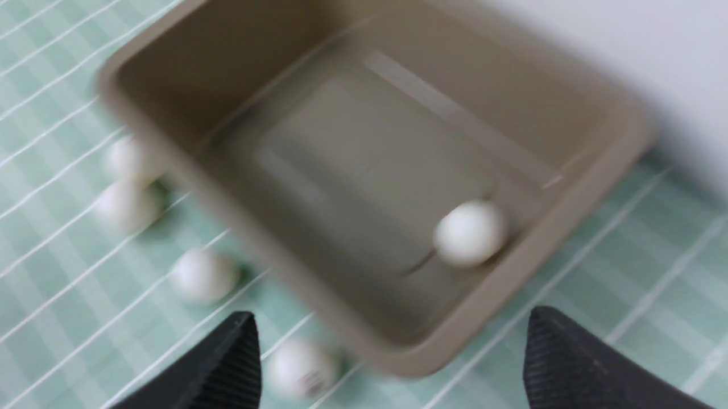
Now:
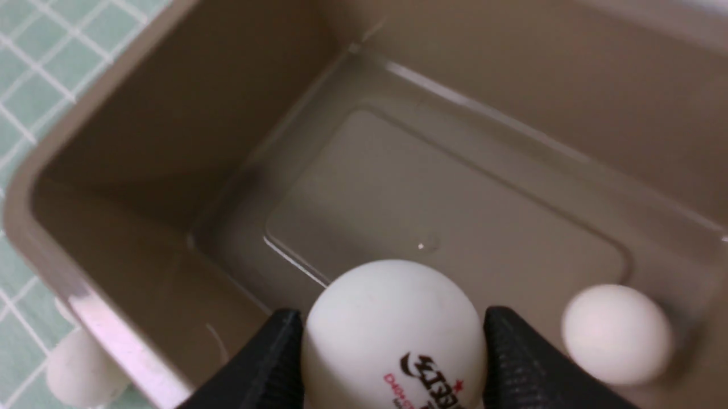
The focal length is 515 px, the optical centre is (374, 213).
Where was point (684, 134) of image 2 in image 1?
[527, 106]
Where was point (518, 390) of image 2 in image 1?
on the gripper
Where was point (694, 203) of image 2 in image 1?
[535, 158]
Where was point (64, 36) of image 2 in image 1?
out of view
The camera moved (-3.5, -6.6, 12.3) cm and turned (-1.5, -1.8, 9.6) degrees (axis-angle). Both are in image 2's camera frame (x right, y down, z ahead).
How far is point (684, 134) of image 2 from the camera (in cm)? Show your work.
Match in image 1: (527, 106)
Lens distortion: small
With the camera's turn undone = (527, 106) rotated by (1.5, 1.8, -9.6) degrees = (524, 65)
Shift in x = 524 − 684 = -160 px
Pixels from centre = 524 − 374 = 150 px
Depth = (focal length × move right − pixels from centre × move ahead) / shift = (515 × (-3.5) − 150 × 12.3) / (-160) = (-1802.5 − 1845) / (-160) = -3647.5 / (-160) = 22.8 cm
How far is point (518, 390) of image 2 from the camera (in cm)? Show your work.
Match in image 1: it moves with the camera, so can't triangulate
Estimated depth ≈ 9.4 cm
